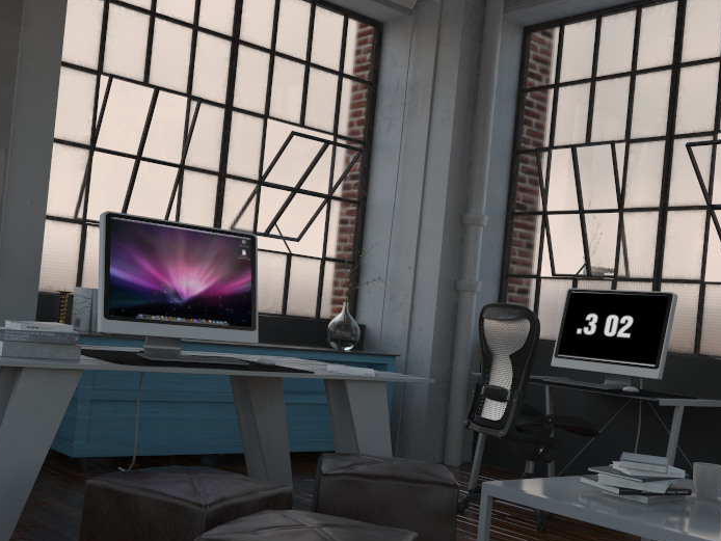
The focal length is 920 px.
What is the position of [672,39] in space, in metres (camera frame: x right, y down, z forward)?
(1.97, -1.45, 5.90)

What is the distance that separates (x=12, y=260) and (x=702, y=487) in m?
3.62

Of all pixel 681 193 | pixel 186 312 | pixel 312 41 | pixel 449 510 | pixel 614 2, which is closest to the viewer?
pixel 449 510

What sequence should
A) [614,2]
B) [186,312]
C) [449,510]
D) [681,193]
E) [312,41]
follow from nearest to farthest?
[449,510], [186,312], [681,193], [614,2], [312,41]

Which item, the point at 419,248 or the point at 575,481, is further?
the point at 419,248

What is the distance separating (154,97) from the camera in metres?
5.63

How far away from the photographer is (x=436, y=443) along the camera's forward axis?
6.30 metres

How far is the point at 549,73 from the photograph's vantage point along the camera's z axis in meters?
6.61

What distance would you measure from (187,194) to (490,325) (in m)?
2.26

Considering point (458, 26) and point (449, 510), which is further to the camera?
point (458, 26)

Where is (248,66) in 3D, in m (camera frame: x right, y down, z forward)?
(-0.75, -1.37, 6.25)

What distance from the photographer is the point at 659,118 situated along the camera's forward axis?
590 centimetres

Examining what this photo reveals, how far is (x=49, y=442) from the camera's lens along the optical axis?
118 inches

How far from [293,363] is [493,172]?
9.60 ft

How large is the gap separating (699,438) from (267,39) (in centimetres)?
378

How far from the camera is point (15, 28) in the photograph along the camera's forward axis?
4.88m

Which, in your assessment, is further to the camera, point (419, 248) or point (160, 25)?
point (419, 248)

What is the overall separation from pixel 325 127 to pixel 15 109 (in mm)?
2394

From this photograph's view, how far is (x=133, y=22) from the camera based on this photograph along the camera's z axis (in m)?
5.69

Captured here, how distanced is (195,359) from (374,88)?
3896 mm

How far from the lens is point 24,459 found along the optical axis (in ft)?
9.66

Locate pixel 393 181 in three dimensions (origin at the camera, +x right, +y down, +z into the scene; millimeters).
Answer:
(237, -647, 6727)

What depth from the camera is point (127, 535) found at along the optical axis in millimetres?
2516
